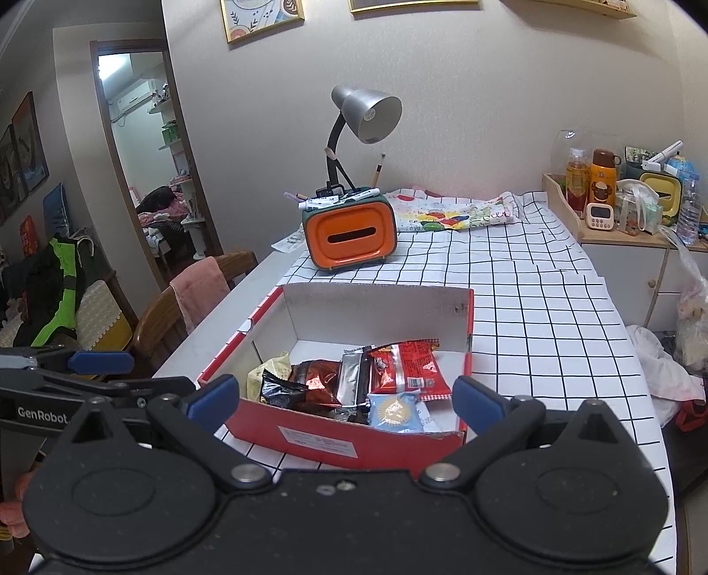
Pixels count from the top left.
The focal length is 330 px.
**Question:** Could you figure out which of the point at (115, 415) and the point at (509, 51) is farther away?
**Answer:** The point at (509, 51)

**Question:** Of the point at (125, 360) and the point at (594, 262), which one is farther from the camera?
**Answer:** The point at (594, 262)

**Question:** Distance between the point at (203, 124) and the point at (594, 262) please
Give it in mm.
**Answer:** 1377 millimeters

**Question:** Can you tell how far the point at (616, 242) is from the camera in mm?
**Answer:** 591 millimeters

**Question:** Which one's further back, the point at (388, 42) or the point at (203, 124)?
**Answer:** The point at (203, 124)

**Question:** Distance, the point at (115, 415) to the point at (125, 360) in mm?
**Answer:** 173 millimeters

